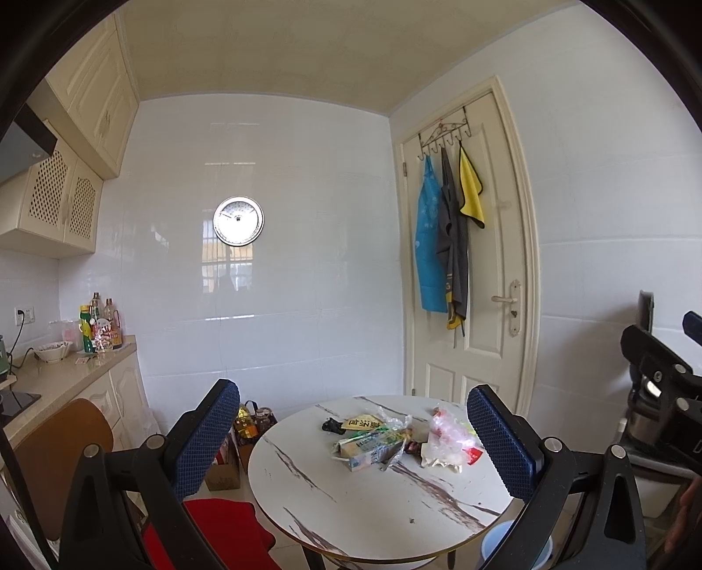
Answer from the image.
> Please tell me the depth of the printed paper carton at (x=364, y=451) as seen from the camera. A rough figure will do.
Approximately 0.5 metres.
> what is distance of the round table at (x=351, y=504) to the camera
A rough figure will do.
That's 0.4 metres.
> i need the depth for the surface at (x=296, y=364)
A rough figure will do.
The camera is 1.6 metres from the surface at (x=296, y=364).
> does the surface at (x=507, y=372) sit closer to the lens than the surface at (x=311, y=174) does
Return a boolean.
True
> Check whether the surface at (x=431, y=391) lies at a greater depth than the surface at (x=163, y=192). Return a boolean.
True
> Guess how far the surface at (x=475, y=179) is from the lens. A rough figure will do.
That's 1.2 metres.
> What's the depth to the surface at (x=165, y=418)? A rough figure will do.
1.2 metres, roughly.
